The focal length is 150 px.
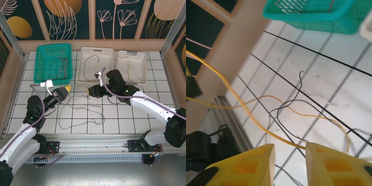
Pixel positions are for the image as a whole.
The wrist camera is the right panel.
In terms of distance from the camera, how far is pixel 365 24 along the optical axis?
8.49 inches

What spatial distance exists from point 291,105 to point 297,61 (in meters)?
0.120

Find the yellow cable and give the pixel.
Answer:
[236,97]

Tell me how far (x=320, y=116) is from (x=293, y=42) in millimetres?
243

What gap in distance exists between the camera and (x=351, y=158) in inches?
2.64

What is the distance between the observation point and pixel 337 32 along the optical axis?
33.5 centimetres

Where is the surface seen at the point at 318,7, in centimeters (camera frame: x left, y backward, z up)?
(-10.8, -41.8, 23.8)

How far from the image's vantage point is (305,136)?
12.55 inches

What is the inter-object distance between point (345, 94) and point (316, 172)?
25.4cm

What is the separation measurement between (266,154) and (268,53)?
1.550 ft

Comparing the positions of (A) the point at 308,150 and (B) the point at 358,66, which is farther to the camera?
(B) the point at 358,66

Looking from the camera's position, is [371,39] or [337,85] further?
[337,85]

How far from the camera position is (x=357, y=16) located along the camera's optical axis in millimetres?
277

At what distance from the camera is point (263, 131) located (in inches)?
16.25

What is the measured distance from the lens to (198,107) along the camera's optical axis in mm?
680

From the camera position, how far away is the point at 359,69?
0.935 ft

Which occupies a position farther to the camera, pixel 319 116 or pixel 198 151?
pixel 198 151

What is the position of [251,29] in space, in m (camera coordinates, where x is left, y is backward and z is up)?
(0.113, -0.637, 0.261)
